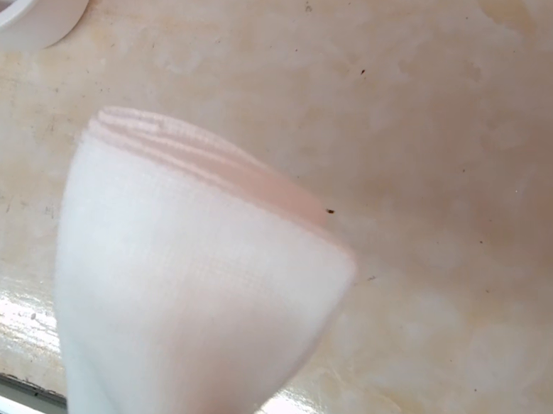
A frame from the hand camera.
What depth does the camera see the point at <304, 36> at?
Looking through the camera, the point at <304, 36> is about 255 mm away.
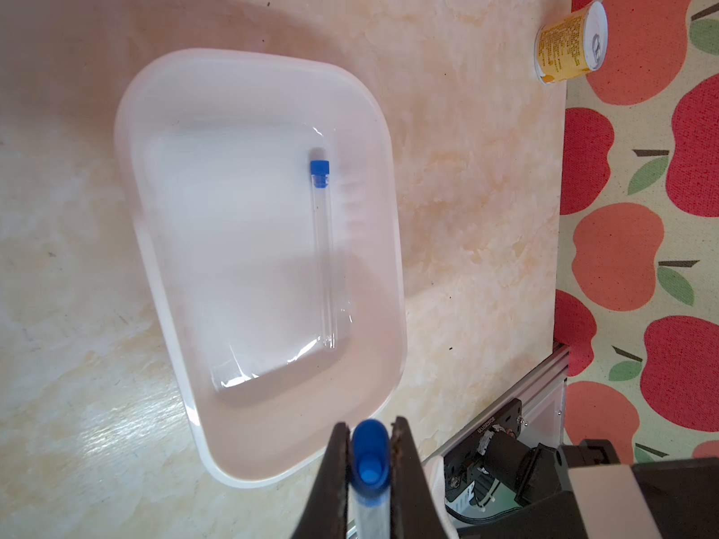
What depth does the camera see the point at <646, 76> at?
Looking through the camera, the point at <646, 76> is about 476 mm away.
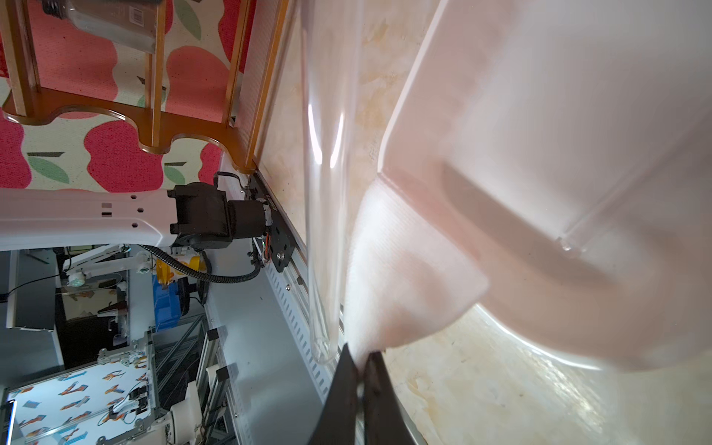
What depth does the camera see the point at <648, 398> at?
Looking through the camera, the point at <648, 398> is about 133 mm away.
